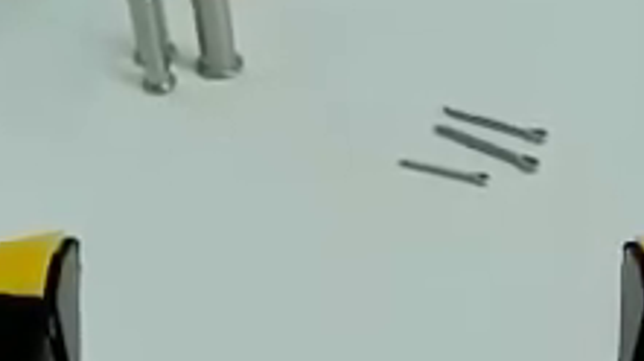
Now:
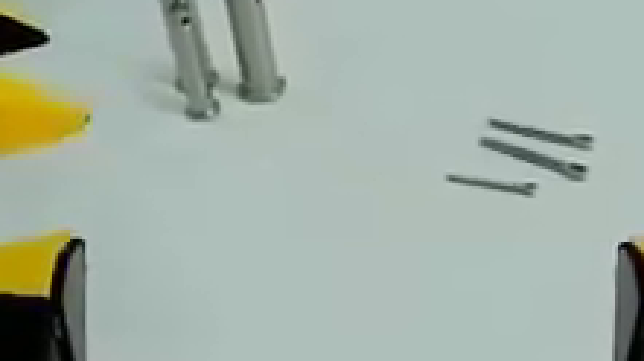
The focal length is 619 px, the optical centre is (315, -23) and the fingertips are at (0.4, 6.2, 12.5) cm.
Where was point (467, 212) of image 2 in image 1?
[423, 201]
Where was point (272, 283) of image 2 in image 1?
[225, 260]
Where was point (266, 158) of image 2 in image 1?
[226, 136]
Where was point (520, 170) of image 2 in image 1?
[473, 159]
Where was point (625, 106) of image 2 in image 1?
[582, 102]
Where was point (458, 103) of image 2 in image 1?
[416, 88]
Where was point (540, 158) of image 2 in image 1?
[493, 149]
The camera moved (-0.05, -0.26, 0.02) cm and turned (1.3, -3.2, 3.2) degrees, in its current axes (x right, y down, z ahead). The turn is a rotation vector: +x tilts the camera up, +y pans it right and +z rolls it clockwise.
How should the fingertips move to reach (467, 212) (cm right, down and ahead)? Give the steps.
Same point in image 1: (423, 201)
Lens distortion: too large to triangulate
Estimated depth ≈ 23.3 cm
Right of the camera ≈ 6.1 cm
Down from the camera ≈ 9.5 cm
From the fingertips = (right, down, depth) - fingertips = (6.1, 9.5, 23.3) - (0.4, 6.2, 12.5) = (5.7, 3.3, 10.8) cm
Would closing now pinch that exact spot? no
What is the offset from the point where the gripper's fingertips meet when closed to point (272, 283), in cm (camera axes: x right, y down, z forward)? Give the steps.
Same point in image 1: (225, 260)
Lens distortion: too large to triangulate
Estimated depth ≈ 21.1 cm
Right of the camera ≈ -1.6 cm
Down from the camera ≈ 11.5 cm
From the fingertips = (right, down, depth) - fingertips = (-1.6, 11.5, 21.1) - (0.4, 6.2, 12.5) = (-2.0, 5.3, 8.6) cm
Would closing now pinch that exact spot? no
